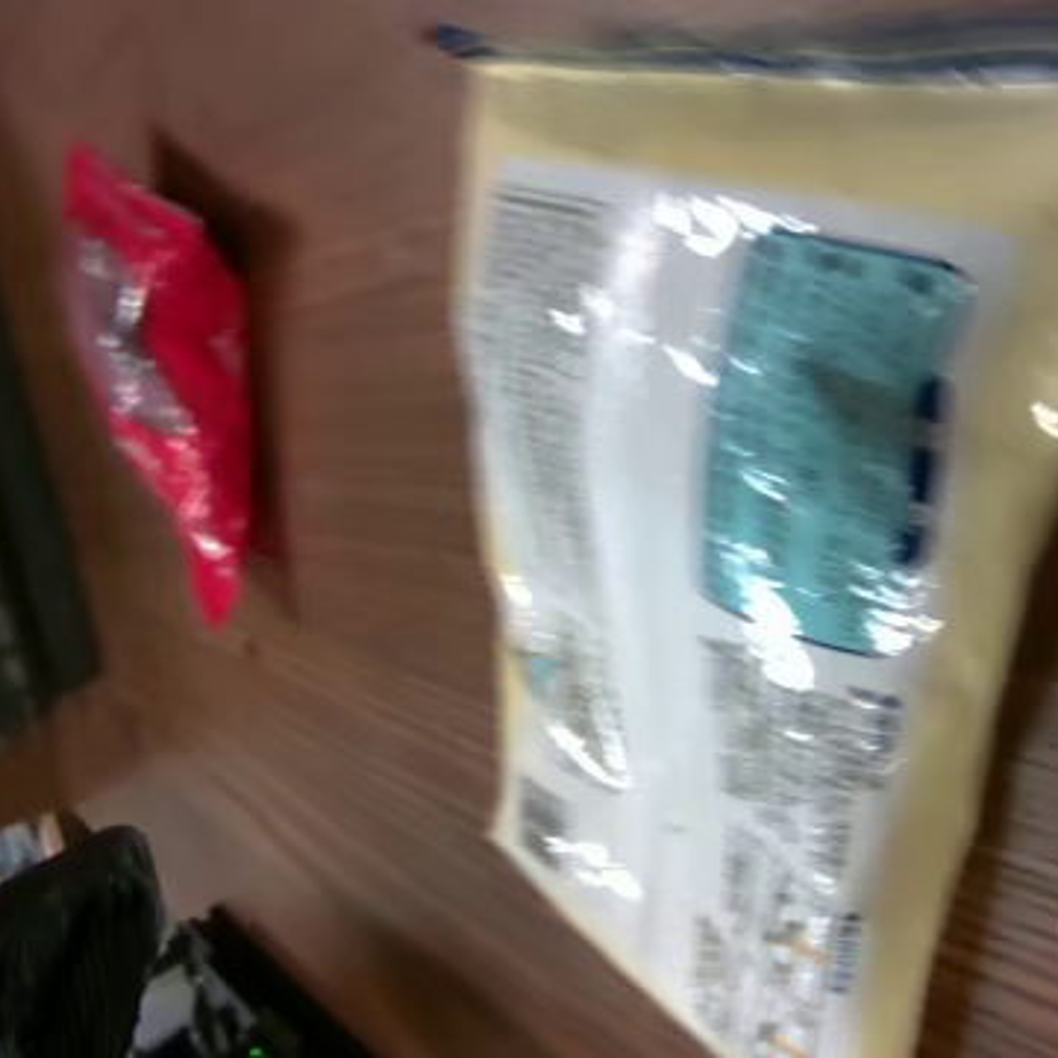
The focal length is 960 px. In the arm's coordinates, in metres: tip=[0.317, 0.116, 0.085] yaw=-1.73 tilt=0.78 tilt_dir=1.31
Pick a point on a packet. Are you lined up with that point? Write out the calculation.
Packet: at (806, 245)
Going straight down, the gripper lands at: (956, 638)
Offset right in the image ≈ -0.026 m
Offset up in the image ≈ 0.056 m
Image right, in the arm's axes = (cos(yaw), sin(yaw)) = (cos(-1.73), sin(-1.73)) = (-0.159, -0.987)
Image up, in the arm's axes = (-sin(yaw), cos(yaw)) = (0.987, -0.159)
Move = offset right × image right + offset up × image up = -0.026 × (-0.159, -0.987) + 0.056 × (0.987, -0.159) = (0.059, 0.017) m
New position = tip + move = (0.317, 0.116) + (0.059, 0.017) = (0.376, 0.133) m
Distance to move = √(0.059² + 0.017²) = 0.061 m
Lined up (within 0.02 m)? 0.061 ≥ 0.02, so no
